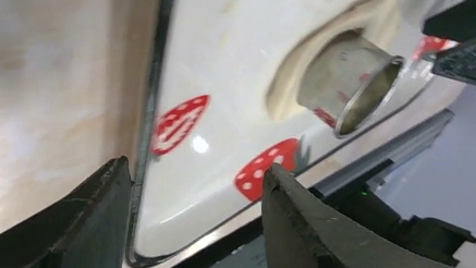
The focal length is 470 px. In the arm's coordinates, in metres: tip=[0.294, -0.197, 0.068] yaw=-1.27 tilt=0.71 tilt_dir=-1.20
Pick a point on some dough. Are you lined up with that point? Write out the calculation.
Dough: pixel (290, 70)
Going straight down, the gripper lands at: (98, 84)
Offset right in the image: about 0.110 m
Offset up in the image: about -0.051 m (measured in the arm's xy plane; from this camera angle, the point appears above the landing spot)
Image right, in the arm's axes = (cos(yaw), sin(yaw)) = (cos(-1.27), sin(-1.27)) = (0.296, -0.955)
Image up, in the arm's axes = (-sin(yaw), cos(yaw)) = (0.955, 0.296)
Move = offset right * image right + offset up * image up = 0.110 * (0.296, -0.955) + (-0.051) * (0.955, 0.296) = (-0.016, -0.120) m
Target = tip + move = (0.294, -0.197) + (-0.016, -0.120) = (0.278, -0.317) m
Distance to move = sqrt((-0.016)^2 + (-0.120)^2) = 0.121 m
Lined up (within 0.02 m)? 0.121 >= 0.02, so no
